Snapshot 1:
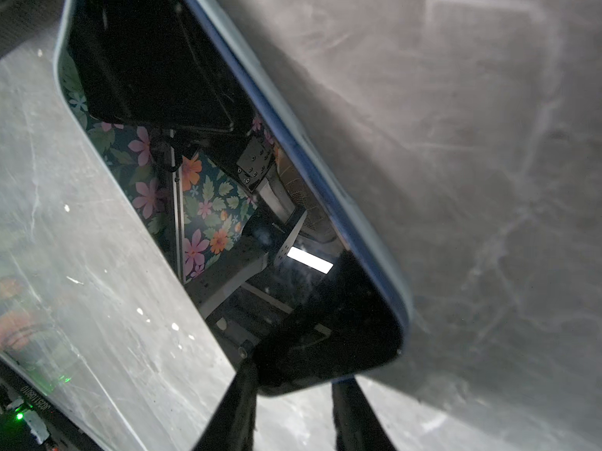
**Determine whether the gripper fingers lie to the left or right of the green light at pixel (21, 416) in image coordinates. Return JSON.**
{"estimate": "right"}

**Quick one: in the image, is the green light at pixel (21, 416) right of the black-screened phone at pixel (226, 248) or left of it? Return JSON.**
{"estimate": "left"}

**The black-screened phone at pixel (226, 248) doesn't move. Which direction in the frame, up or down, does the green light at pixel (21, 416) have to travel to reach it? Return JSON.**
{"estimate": "up"}

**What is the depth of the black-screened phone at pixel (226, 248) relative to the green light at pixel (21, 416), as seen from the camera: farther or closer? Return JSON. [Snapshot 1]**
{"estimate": "closer"}

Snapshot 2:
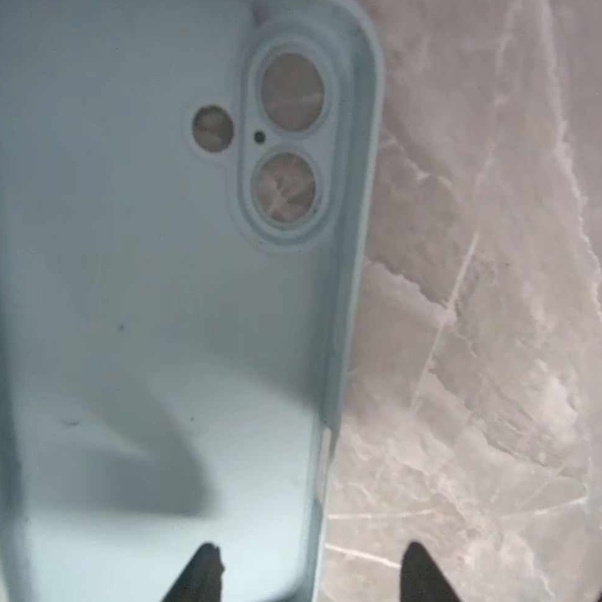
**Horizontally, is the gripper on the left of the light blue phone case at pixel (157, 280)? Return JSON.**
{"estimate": false}

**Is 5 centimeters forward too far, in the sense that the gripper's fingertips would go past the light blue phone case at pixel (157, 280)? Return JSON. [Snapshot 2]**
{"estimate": true}

